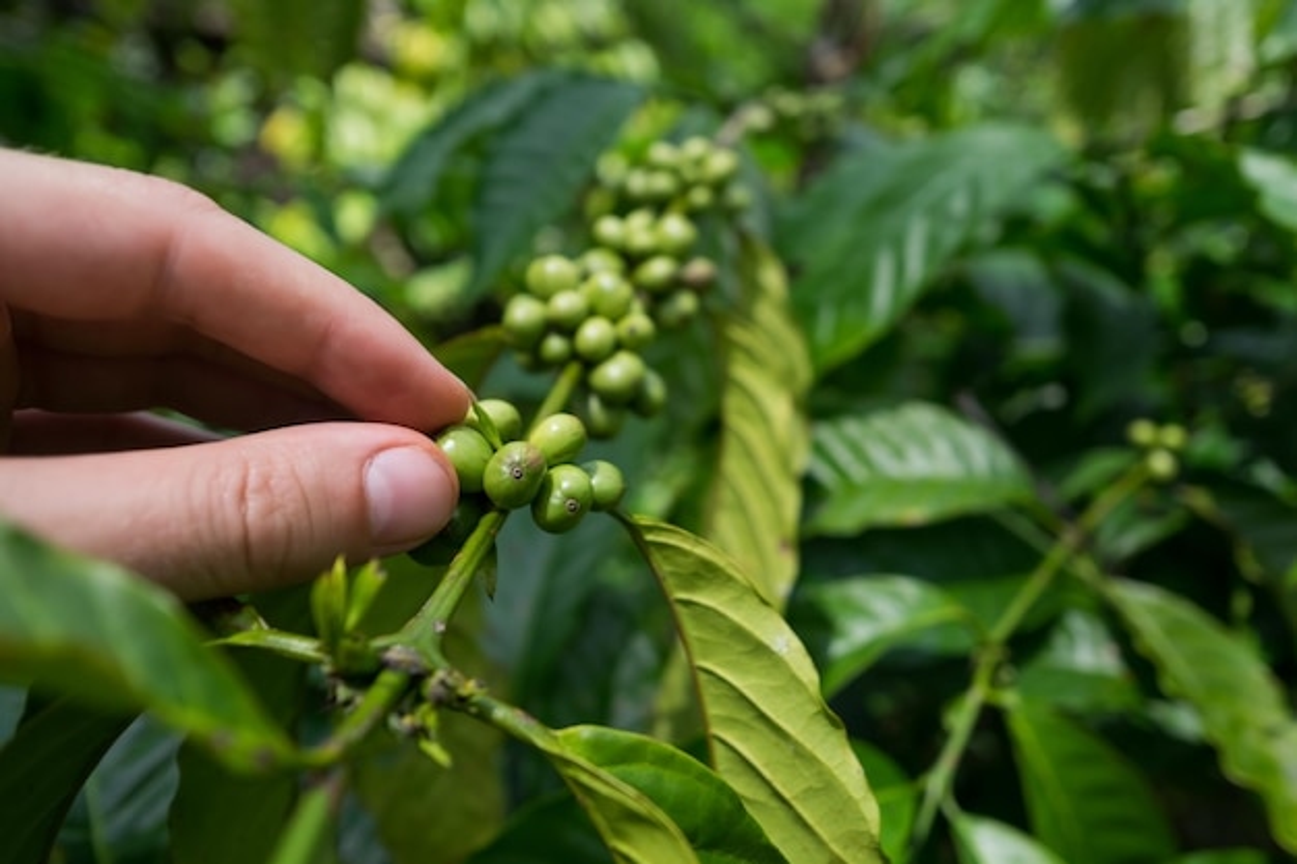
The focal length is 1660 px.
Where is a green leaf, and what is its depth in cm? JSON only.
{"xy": [761, 429], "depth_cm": 36.5}
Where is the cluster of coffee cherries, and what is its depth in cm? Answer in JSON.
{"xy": [624, 280], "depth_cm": 35.4}
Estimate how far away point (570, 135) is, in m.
0.422
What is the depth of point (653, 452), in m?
0.390
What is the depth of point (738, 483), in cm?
36.0
